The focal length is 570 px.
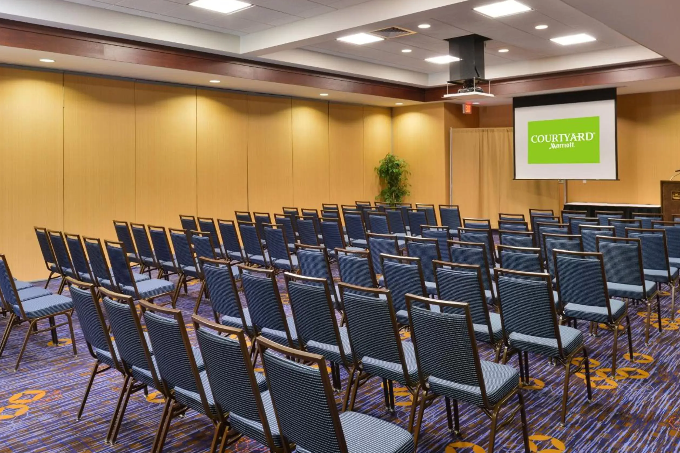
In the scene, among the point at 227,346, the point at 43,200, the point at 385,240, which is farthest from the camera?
the point at 43,200

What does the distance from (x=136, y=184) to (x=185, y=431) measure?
7.54 metres

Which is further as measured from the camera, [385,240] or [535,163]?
[535,163]

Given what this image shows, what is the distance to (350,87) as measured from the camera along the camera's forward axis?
12660 millimetres

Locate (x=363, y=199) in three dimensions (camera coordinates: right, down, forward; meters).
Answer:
(0.64, -0.73, 15.35)

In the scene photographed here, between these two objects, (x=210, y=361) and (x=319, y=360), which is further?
(x=210, y=361)

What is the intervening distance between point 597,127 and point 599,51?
170 centimetres

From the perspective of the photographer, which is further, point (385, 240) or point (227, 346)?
point (385, 240)

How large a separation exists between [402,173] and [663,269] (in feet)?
31.9

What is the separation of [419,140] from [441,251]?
9.05 meters

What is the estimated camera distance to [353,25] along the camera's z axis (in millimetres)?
7896

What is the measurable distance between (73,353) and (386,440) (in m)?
3.93

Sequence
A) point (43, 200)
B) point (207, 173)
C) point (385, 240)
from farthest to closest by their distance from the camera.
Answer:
point (207, 173) → point (43, 200) → point (385, 240)

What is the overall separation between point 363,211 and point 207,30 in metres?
3.88

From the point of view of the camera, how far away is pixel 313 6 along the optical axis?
25.8ft

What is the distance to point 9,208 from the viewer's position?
8.75m

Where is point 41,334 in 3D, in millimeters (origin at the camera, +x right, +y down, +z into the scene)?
(-3099, 1128, 5812)

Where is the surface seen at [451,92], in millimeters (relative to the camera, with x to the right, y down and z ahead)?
(2776, -3350, 14252)

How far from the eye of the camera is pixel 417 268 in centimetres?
425

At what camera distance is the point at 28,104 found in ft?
29.1

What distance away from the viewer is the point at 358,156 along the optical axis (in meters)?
15.0

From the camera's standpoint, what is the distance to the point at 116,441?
3513mm

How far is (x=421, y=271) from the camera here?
4.25 m
